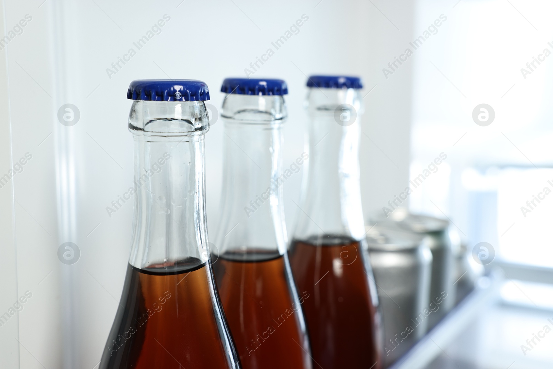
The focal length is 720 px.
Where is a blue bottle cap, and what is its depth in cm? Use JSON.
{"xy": [168, 90], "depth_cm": 25.9}
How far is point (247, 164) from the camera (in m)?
0.331
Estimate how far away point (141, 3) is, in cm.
35.0
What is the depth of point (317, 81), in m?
0.377
